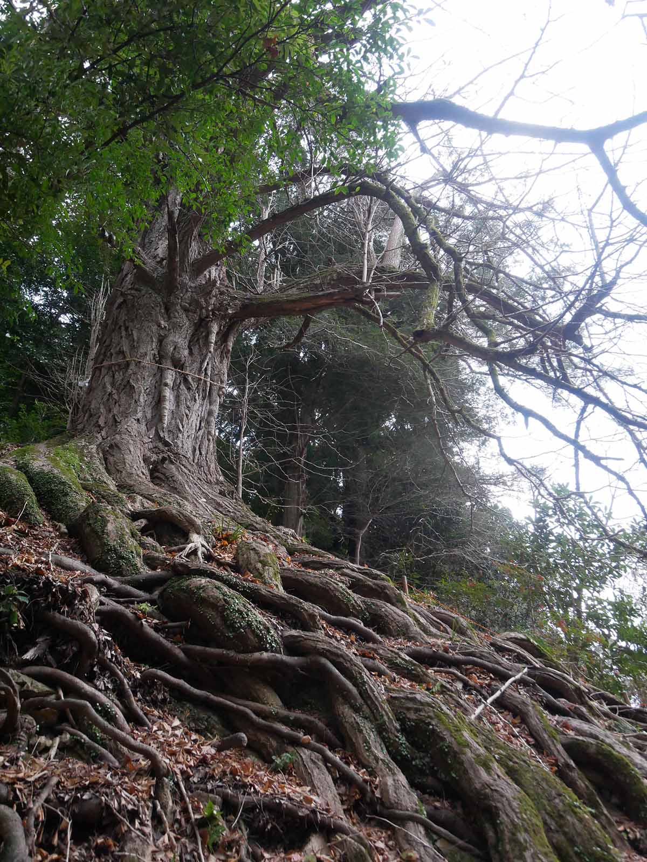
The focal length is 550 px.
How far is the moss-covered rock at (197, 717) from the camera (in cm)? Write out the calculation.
Endpoints: (166, 704), (228, 733)
True size ≈ 36.6 cm
Size in the image = √((228 - 166)² + (733 - 704)²) = 68 px
Depth = focal length × true size / size in the image = 550 × 36.6 / 68 = 296.0 cm
